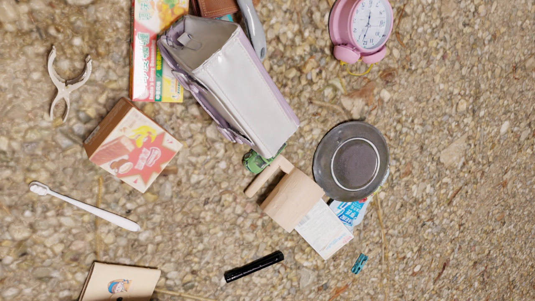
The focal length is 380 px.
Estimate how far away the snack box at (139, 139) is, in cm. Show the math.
Edge pixels: (100, 122), (161, 172)
Actual span parallel to the image plane ≈ 11.7 cm
Span in pixels = √((161 - 100)² + (172 - 122)²) = 79 px
Depth = focal length · actual span / span in pixels = 380 · 11.7 / 79 = 56.3 cm
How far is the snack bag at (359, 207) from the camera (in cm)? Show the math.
Edge pixels: (335, 214), (389, 169)
Actual span parallel to the image plane ≈ 15.8 cm
Span in pixels = √((389 - 335)² + (214 - 169)²) = 70 px
Depth = focal length · actual span / span in pixels = 380 · 15.8 / 70 = 85.8 cm
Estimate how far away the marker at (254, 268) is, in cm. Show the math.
Edge pixels: (223, 278), (283, 253)
Actual span parallel to the image plane ≈ 13.2 cm
Span in pixels = √((283 - 223)² + (278 - 253)²) = 65 px
Depth = focal length · actual span / span in pixels = 380 · 13.2 / 65 = 77.2 cm
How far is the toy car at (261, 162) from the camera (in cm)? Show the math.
Edge pixels: (250, 172), (285, 142)
Actual span parallel to the image plane ≈ 8.5 cm
Span in pixels = √((285 - 250)² + (172 - 142)²) = 46 px
Depth = focal length · actual span / span in pixels = 380 · 8.5 / 46 = 70.2 cm
